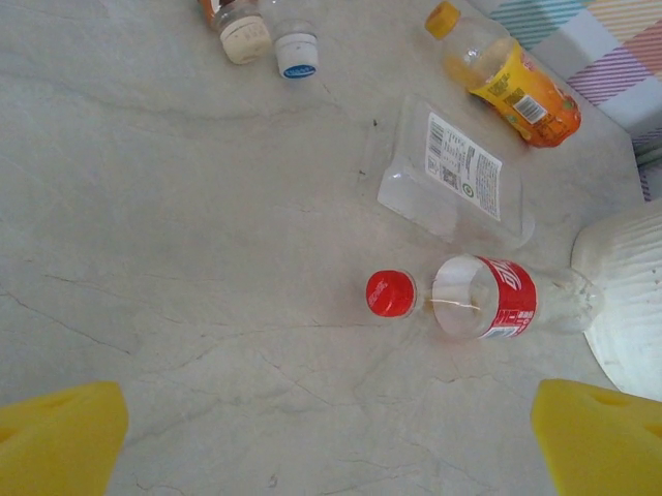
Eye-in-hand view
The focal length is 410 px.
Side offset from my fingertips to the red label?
Right by 0.136 m
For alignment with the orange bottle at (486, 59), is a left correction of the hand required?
No
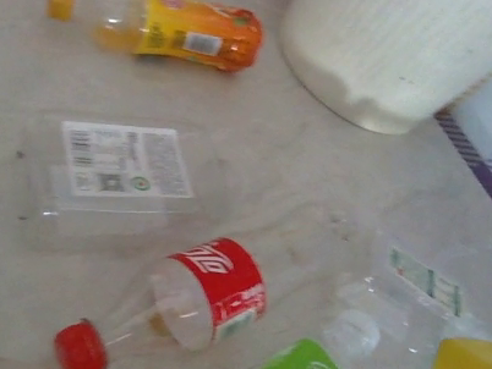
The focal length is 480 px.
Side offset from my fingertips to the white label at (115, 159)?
Left by 0.048 m
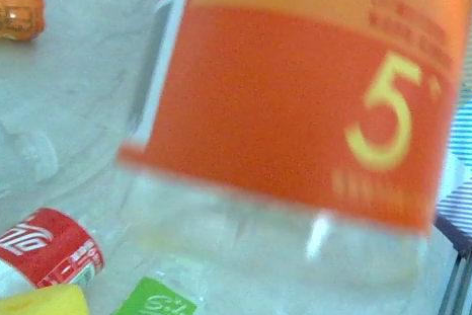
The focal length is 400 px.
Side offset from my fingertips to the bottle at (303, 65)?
Right by 0.002 m
